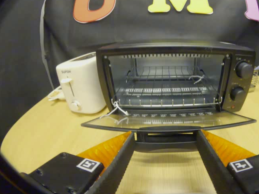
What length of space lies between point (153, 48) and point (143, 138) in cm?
15.9

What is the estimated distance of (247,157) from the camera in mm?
60

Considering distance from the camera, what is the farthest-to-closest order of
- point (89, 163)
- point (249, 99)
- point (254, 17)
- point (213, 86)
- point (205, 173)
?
point (254, 17) > point (249, 99) > point (213, 86) > point (205, 173) > point (89, 163)

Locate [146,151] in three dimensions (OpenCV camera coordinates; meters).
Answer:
(0.016, 0.074, 0.144)

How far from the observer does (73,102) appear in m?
0.330

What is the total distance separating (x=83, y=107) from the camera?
1.103ft

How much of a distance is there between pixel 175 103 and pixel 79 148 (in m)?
0.238

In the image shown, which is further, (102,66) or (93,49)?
(93,49)

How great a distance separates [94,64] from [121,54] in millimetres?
105

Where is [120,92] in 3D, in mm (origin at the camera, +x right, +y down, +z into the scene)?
(-22, -13, 318)

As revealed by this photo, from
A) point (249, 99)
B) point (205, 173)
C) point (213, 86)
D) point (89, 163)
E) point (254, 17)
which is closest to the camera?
point (89, 163)

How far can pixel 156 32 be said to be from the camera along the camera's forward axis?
52.7 cm

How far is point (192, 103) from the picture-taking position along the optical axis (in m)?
0.262

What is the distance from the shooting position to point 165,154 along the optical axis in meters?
0.202

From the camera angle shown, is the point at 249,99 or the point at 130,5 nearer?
the point at 249,99

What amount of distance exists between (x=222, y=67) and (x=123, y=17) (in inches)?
21.79

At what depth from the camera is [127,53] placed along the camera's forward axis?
215mm

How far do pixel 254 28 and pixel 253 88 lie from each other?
0.489 metres

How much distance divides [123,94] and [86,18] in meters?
0.571

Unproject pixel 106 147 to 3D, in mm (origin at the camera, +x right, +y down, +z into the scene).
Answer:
(-25, 55, 118)

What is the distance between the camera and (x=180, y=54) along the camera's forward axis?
19.3cm

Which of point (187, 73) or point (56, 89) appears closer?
point (187, 73)

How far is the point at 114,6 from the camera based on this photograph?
51.6 cm
